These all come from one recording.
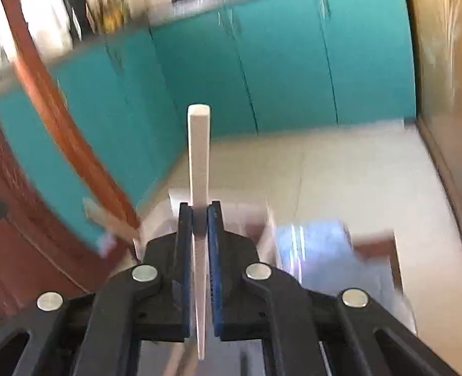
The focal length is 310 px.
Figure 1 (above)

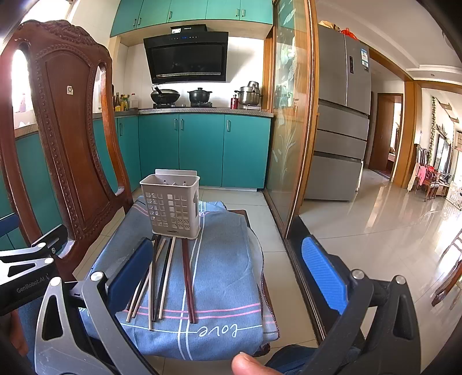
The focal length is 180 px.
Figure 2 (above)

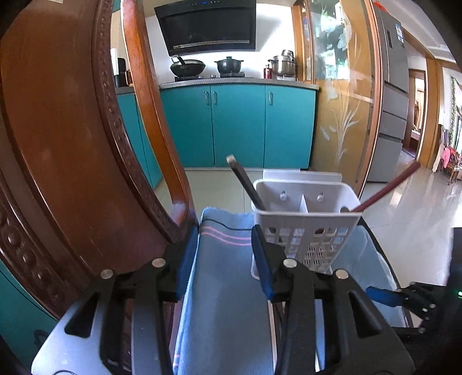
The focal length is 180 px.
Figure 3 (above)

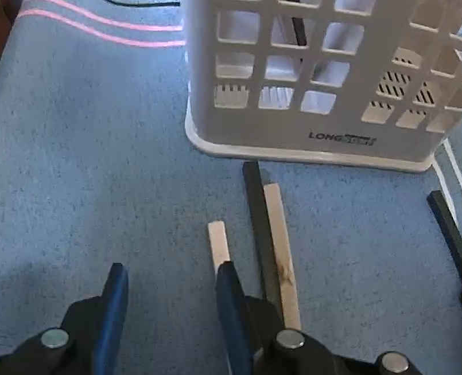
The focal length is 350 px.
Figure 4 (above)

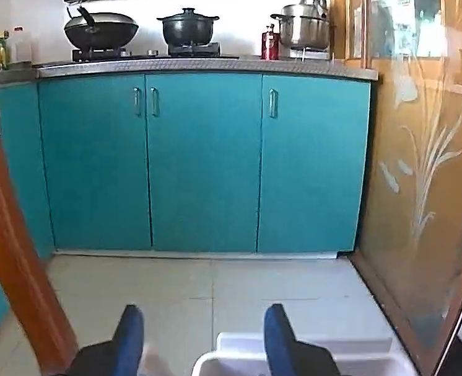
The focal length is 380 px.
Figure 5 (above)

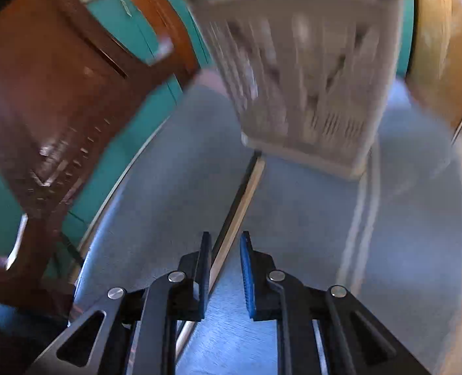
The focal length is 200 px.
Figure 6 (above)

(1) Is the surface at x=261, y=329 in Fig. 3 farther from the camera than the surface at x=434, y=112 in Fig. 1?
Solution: No
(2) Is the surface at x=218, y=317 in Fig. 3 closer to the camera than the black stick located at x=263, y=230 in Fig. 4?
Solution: No
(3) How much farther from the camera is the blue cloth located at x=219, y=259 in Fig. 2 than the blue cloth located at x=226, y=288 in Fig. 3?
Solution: 0.14 m
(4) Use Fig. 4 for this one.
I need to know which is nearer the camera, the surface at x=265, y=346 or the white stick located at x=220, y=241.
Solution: The surface at x=265, y=346
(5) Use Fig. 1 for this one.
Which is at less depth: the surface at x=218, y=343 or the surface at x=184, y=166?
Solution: The surface at x=218, y=343
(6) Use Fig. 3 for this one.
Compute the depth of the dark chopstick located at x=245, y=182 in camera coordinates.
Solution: 0.17 m
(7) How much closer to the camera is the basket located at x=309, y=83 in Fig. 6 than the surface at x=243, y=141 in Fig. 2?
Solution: 1.46 m
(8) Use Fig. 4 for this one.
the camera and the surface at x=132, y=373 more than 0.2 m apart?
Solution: No
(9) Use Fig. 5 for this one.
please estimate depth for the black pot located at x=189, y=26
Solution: 1.44 m
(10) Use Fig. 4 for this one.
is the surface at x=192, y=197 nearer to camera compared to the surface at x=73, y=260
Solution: No
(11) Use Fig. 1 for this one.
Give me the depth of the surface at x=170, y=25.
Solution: 1.34 m
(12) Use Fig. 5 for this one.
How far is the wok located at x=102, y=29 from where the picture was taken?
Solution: 1.33 m
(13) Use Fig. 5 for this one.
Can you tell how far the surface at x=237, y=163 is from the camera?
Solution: 1.40 m
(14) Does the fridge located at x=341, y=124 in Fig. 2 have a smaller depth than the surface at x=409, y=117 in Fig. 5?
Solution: No
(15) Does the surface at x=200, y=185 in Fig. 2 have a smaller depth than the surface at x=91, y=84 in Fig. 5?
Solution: No
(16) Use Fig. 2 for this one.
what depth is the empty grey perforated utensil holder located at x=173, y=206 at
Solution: 0.41 m
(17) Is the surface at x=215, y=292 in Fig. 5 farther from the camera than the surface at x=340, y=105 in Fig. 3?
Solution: Yes
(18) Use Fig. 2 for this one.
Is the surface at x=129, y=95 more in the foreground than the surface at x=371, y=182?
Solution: Yes
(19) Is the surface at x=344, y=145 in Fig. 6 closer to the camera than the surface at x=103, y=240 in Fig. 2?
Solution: Yes
